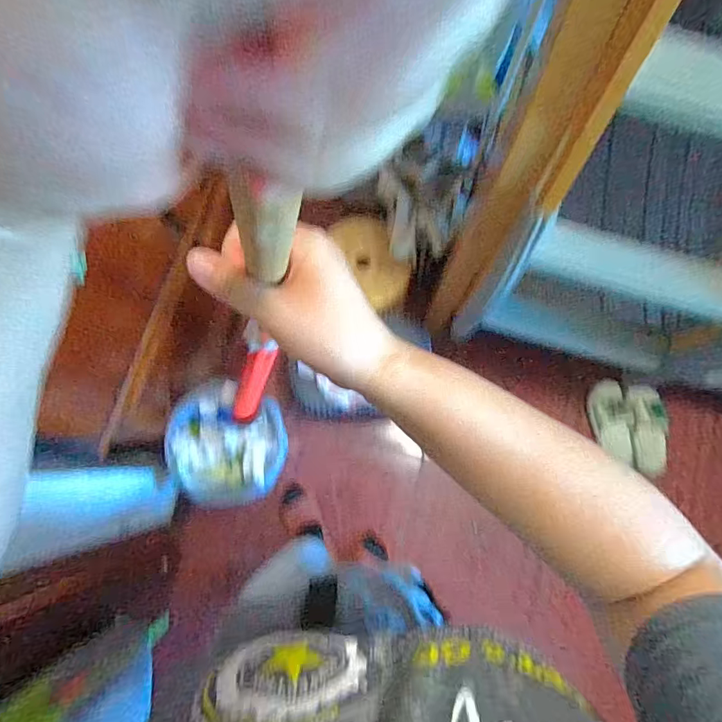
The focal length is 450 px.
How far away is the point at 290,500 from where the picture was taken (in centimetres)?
123.9

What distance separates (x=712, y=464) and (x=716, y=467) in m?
0.01

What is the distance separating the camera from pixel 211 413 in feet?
3.32

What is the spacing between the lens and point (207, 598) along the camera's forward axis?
1.12 metres

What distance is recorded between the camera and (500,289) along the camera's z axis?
112.7 centimetres

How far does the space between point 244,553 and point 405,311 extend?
2.475 ft

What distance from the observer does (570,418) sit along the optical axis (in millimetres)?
1321

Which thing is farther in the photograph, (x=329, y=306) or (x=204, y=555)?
(x=204, y=555)

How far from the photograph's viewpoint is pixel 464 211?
1.01 m

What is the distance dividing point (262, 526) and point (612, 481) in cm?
110.5

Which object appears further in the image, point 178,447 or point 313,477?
point 313,477

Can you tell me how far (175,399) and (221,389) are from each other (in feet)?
0.34

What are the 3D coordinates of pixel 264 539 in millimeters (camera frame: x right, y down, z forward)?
(-254, 472, 1199)

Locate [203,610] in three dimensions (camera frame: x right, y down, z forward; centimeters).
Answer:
(-38.5, 61.0, 110.7)

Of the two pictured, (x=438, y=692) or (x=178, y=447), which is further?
(x=178, y=447)

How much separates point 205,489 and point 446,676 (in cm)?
88.3

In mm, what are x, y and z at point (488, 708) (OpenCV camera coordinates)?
(62, 169, 221)

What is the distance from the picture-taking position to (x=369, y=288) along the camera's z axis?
1195mm

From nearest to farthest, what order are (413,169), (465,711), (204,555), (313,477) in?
(465,711) → (413,169) → (204,555) → (313,477)

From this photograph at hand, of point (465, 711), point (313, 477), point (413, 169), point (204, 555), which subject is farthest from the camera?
point (313, 477)

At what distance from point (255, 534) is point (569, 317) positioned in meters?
0.99

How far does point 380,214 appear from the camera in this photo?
111.6cm

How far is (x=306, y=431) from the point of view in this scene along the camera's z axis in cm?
127.8
